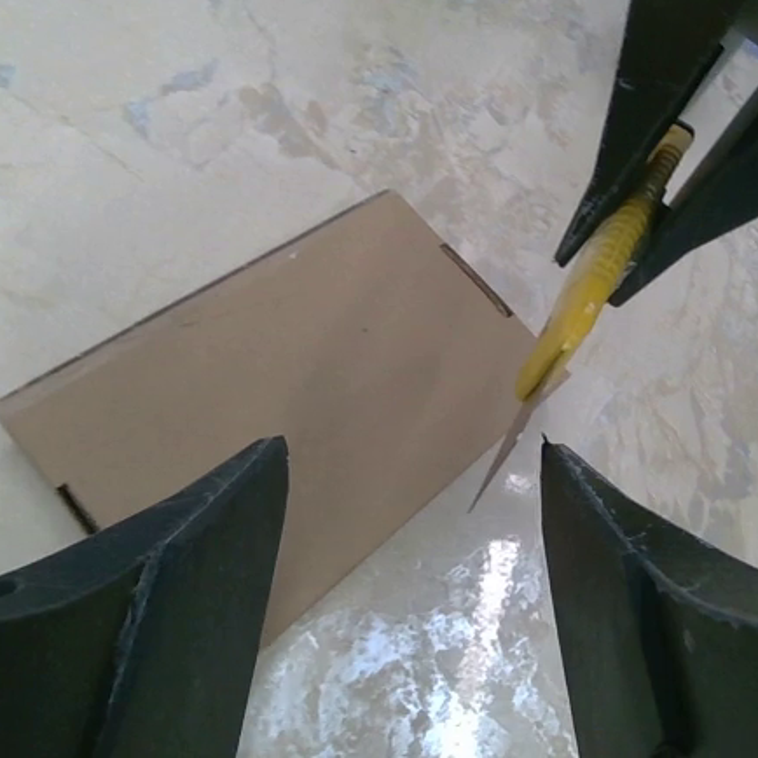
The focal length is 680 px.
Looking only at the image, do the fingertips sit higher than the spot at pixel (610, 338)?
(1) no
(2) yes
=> 1
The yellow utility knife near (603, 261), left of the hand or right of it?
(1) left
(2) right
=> 2
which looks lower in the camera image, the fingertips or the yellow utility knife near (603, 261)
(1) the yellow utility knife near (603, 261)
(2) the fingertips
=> 2
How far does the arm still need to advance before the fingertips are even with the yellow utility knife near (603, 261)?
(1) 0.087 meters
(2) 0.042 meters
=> 2
